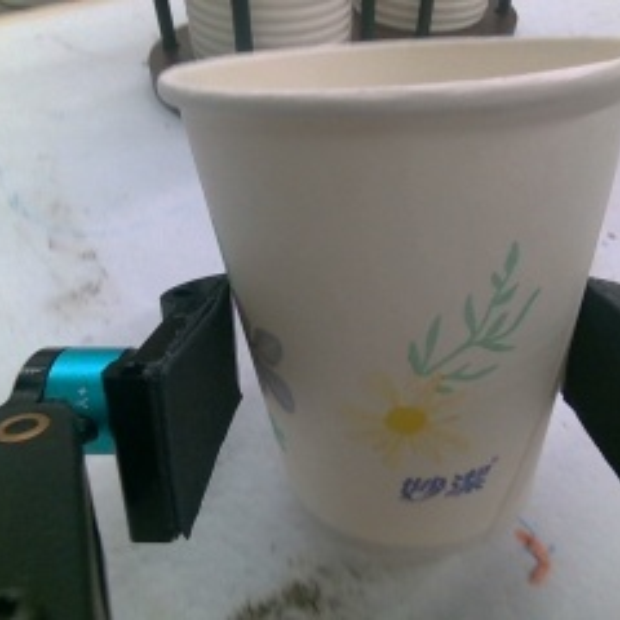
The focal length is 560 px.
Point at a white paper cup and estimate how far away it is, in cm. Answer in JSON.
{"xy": [412, 298], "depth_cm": 6.6}
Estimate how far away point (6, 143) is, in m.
0.222
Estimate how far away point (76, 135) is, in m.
0.228
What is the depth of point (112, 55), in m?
0.282
